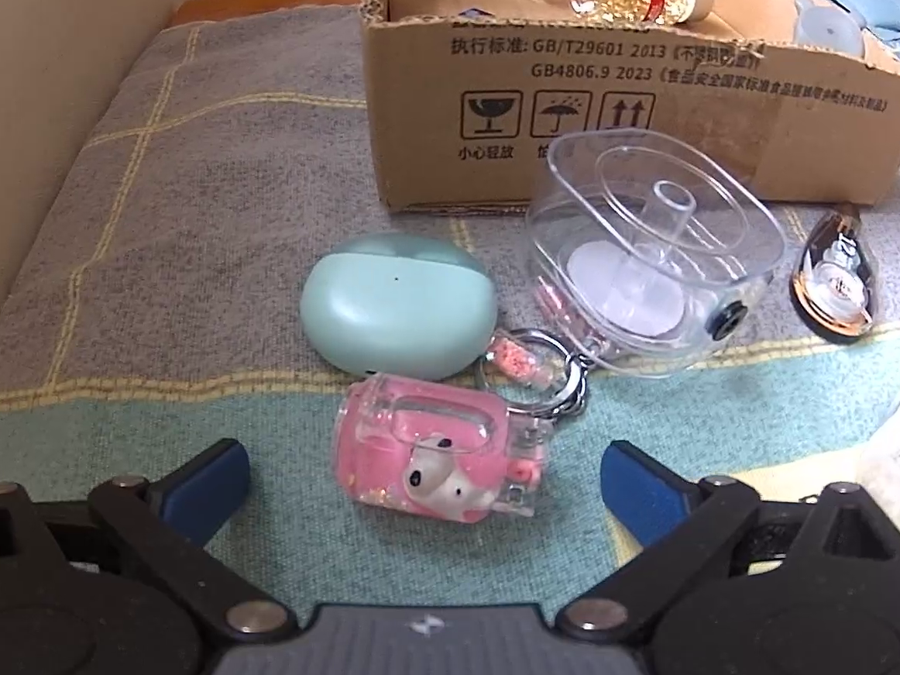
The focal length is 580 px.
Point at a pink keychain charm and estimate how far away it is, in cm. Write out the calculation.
Position in the image: (422, 448)
Endpoints: (335, 430), (542, 470)
Apparent size = sqrt((542 - 335)**2 + (470 - 430)**2) = 211 px
True size ~ 5.0 cm
Distance from the camera = focal length * true size / apparent size = 580 * 5.0 / 211 = 13.7 cm
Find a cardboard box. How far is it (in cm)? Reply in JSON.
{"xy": [469, 98], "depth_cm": 17.9}
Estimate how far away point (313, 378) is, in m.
0.17
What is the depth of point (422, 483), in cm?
12.8
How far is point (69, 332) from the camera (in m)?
0.18
